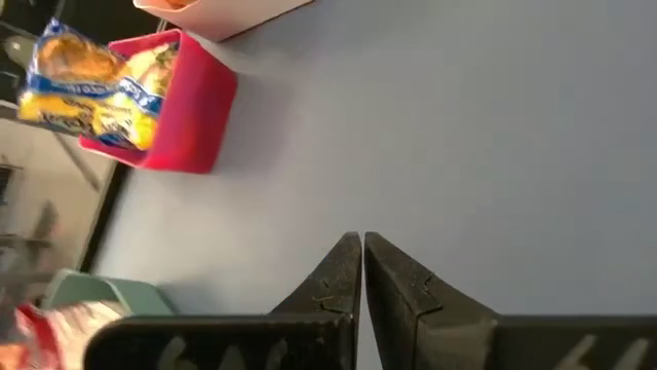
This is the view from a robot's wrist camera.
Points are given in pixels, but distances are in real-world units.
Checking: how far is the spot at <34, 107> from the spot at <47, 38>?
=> approx. 0.070m
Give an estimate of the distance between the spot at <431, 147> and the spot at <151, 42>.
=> approx. 0.301m
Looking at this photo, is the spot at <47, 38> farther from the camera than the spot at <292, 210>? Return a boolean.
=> true
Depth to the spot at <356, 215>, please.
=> approx. 0.227m
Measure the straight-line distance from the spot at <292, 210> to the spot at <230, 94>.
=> approx. 0.146m
